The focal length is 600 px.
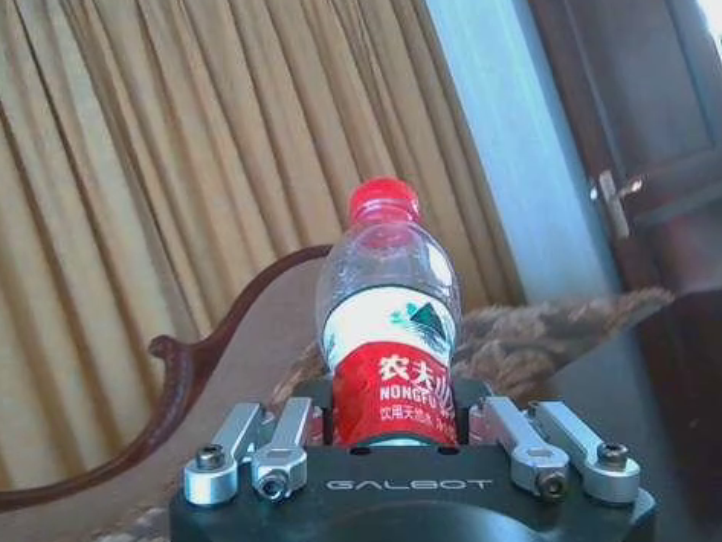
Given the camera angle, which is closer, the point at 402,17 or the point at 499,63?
the point at 499,63

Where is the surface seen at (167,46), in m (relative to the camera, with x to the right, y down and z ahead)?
(-0.775, -0.899, 2.372)

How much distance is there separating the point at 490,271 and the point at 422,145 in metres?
0.725

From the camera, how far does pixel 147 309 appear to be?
2.128 metres

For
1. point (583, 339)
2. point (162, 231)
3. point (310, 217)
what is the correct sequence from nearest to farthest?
1. point (583, 339)
2. point (162, 231)
3. point (310, 217)

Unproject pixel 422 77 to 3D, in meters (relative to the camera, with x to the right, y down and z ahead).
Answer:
(0.309, -0.982, 3.013)

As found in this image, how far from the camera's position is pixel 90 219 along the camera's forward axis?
6.849 ft

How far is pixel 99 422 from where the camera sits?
2052mm

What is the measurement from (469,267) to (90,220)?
171.3cm

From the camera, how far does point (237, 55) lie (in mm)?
2523

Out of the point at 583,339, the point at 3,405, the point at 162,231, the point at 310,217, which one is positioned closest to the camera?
the point at 583,339

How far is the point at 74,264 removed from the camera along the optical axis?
80.37 inches

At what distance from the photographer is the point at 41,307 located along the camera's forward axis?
6.532ft

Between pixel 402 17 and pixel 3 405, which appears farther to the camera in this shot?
pixel 402 17

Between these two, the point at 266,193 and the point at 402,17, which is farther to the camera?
the point at 402,17

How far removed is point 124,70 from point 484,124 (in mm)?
1444

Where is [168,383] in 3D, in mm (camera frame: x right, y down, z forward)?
(-534, 313, 1675)

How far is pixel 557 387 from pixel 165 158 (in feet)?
6.334

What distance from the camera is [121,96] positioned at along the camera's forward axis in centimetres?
222.5

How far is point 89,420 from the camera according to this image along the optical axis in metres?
2.032

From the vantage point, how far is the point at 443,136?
3.032m

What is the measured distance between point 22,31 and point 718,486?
7.835 ft

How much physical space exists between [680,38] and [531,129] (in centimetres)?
70.0
